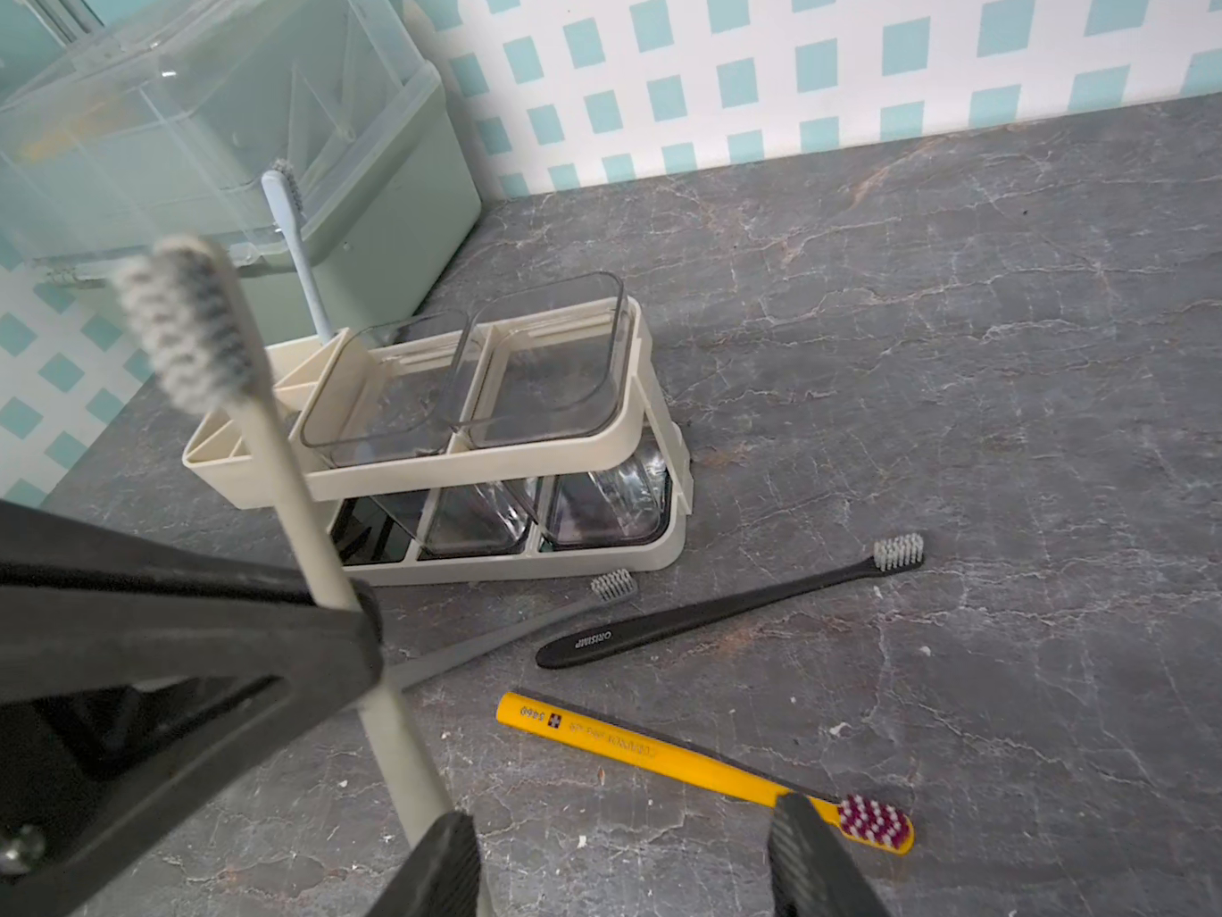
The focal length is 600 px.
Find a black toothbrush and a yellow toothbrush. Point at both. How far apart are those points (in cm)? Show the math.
Black toothbrush: at (897, 554), depth ≈ 26.0 cm
Yellow toothbrush: at (868, 821), depth ≈ 21.2 cm
Offset in the image plane ≈ 9.2 cm
Depth offset = 26.0 − 21.2 = 4.8 cm
Distance = √(offset in the image plane² + depth offset²) = √(9.2² + 4.8²) = 10.4 cm
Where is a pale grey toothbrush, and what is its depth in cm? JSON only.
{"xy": [611, 587], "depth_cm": 30.1}
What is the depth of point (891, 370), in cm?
33.1
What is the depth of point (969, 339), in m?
0.325
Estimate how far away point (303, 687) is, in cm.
11.0
